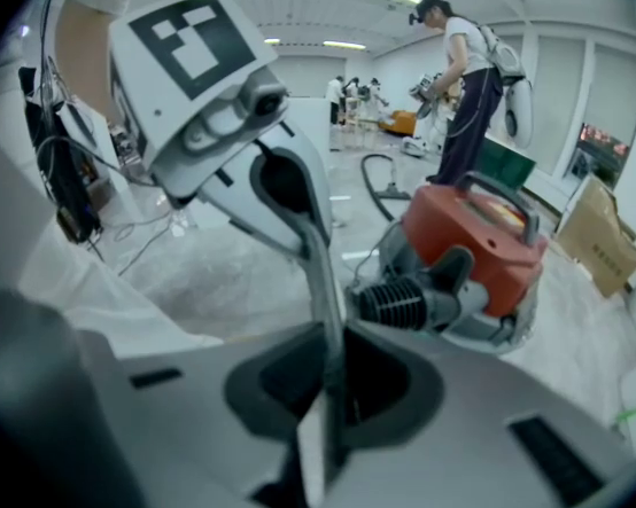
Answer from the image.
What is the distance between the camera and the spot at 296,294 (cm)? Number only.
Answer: 59.6
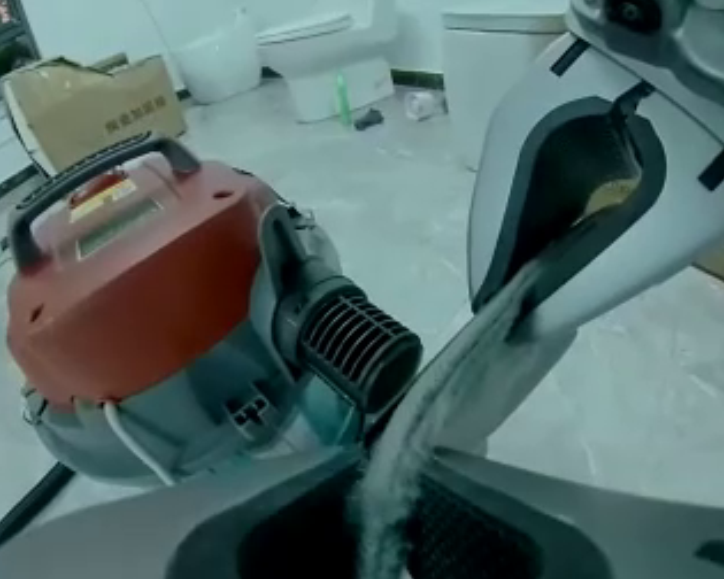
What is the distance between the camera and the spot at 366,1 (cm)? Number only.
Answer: 134.5
